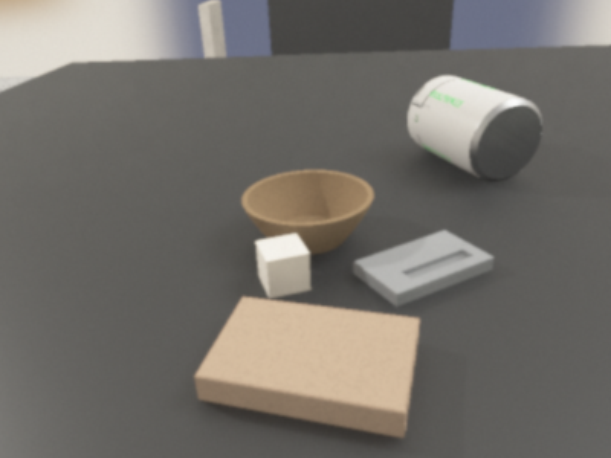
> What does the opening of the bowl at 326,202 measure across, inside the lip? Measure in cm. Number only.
9.3
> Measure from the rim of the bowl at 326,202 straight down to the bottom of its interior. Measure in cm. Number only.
3.2
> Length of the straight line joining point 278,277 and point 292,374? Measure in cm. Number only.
9.8
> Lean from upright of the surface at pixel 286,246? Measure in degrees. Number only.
90
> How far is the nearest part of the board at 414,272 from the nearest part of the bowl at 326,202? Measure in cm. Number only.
2.5
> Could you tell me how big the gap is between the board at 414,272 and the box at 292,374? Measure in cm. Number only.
3.3
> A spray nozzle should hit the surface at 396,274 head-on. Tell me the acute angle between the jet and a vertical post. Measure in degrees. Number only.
1
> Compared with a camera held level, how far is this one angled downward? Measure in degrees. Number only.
28
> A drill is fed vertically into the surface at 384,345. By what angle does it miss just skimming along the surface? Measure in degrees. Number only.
90
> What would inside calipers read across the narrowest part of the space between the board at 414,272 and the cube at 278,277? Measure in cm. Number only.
3.5
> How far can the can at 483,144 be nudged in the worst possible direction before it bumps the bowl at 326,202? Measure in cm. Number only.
10.9
